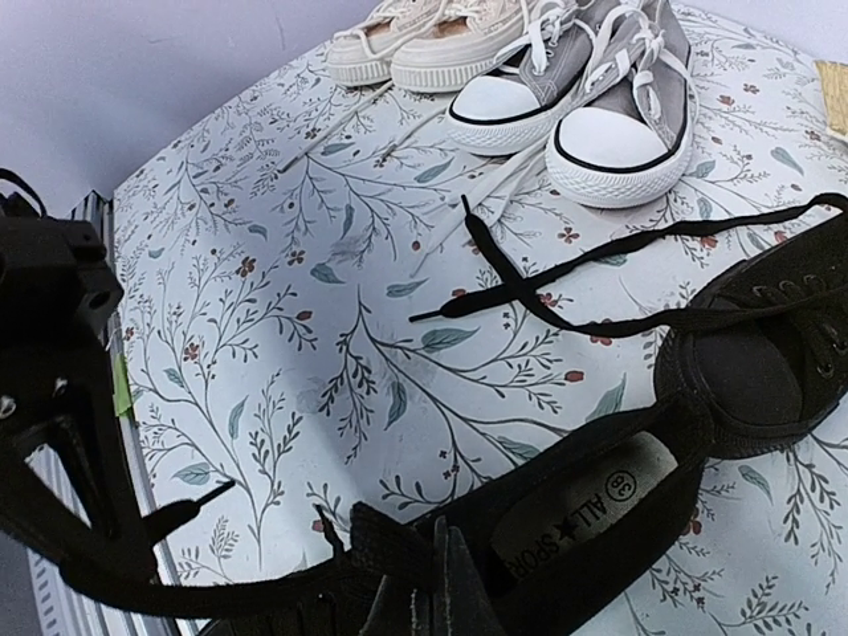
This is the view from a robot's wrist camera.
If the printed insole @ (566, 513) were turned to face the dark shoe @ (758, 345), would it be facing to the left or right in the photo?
right
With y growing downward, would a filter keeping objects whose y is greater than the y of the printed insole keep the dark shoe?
no
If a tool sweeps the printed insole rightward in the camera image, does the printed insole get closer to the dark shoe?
yes
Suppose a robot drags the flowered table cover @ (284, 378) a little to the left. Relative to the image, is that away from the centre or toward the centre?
away from the centre
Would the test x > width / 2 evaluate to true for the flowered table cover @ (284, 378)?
no
